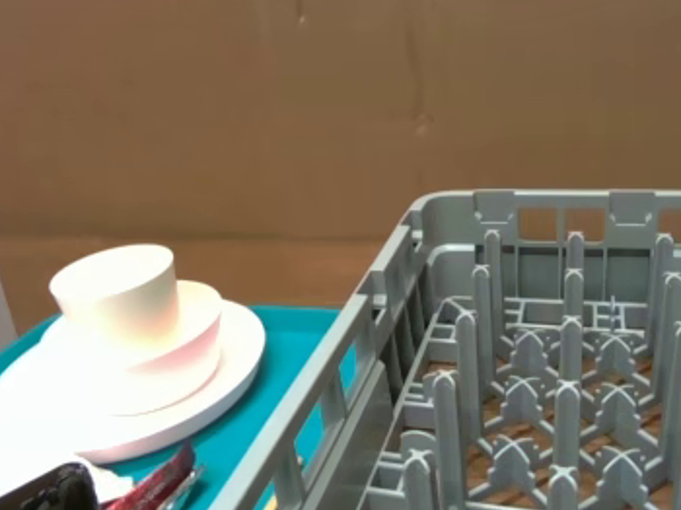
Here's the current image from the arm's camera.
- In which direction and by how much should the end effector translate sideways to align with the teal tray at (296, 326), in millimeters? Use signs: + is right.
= -80
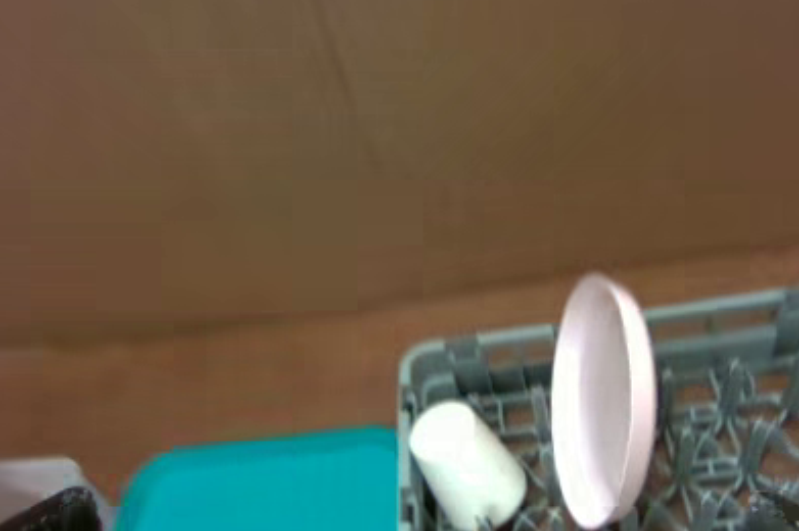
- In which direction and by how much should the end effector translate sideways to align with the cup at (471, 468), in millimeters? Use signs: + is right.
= 38
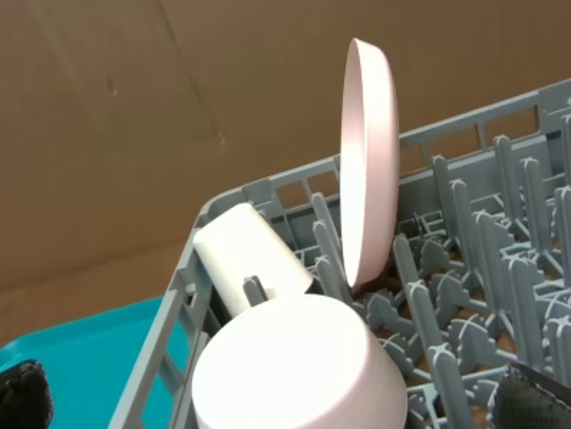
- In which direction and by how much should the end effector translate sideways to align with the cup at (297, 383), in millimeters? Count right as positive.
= 13
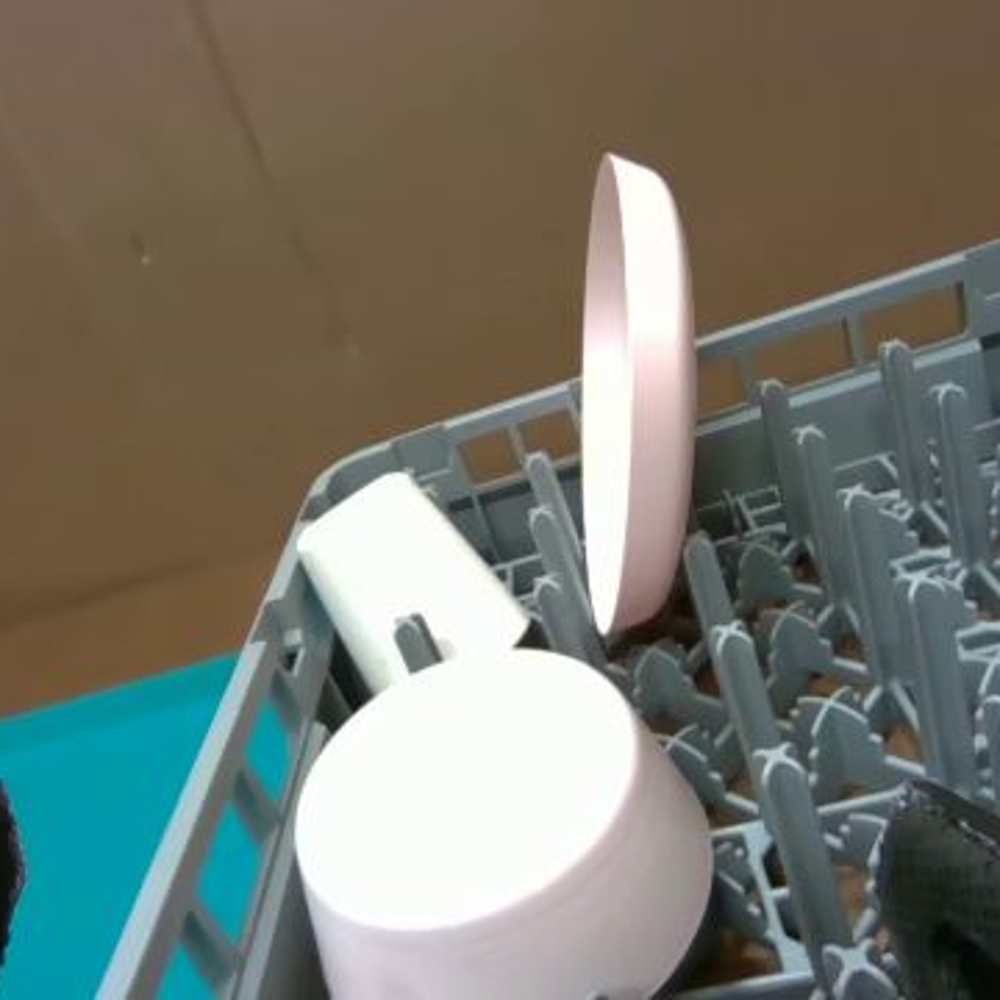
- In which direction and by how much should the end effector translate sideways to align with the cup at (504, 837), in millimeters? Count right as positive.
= 14
